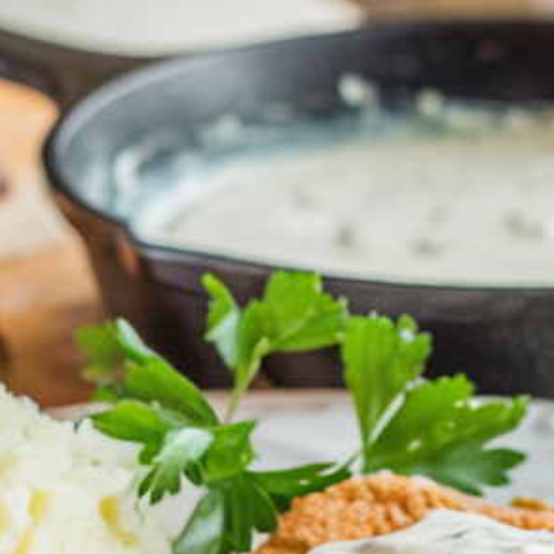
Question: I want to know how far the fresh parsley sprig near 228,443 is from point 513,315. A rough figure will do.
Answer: ~10 cm

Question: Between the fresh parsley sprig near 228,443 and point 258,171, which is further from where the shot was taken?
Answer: Point 258,171

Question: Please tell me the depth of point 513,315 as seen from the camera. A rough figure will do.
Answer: ~83 cm

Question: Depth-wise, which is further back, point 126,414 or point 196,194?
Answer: Point 196,194

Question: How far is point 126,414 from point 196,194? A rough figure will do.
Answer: ~25 cm

